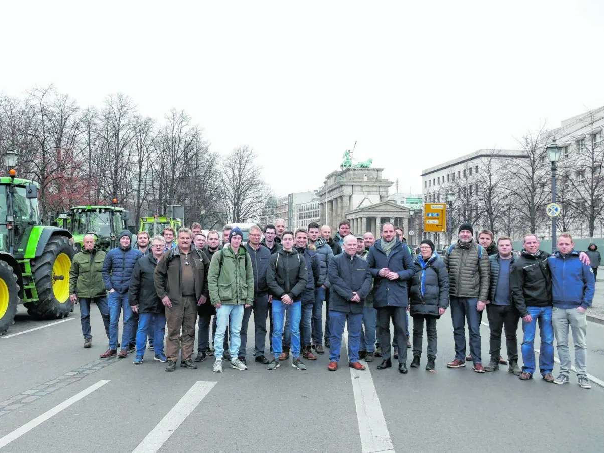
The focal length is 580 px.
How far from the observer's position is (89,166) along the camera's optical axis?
46.3 metres

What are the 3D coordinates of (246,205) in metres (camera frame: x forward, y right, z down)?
(70.71, -6.82, -2.58)

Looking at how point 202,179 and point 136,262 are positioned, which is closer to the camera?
point 136,262

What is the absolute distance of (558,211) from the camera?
744 inches

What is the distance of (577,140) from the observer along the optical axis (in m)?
45.9

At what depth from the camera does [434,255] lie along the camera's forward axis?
8.36 metres

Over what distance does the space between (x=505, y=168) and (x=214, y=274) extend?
3381 centimetres

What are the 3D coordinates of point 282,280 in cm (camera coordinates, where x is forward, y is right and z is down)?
(834, -29, 78)

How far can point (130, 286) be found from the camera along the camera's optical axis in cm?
848

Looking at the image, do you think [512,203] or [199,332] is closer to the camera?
[199,332]

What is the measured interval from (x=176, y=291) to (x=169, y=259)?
45 cm

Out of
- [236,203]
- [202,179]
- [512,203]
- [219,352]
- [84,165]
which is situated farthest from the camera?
[236,203]

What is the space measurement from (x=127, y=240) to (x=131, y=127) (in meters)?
44.0

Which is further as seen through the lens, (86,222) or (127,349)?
(86,222)

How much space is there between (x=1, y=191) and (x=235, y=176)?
2390 inches

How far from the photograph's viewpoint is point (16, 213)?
1200 cm

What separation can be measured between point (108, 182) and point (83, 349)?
136 feet

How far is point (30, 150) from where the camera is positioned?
35488mm

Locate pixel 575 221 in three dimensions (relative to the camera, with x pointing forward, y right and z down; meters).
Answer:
(39.77, 18.22, -0.35)

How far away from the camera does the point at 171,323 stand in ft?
26.4

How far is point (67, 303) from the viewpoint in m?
13.4

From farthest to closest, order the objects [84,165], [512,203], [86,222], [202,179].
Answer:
[202,179] → [84,165] → [512,203] → [86,222]

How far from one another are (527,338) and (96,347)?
6.65 m
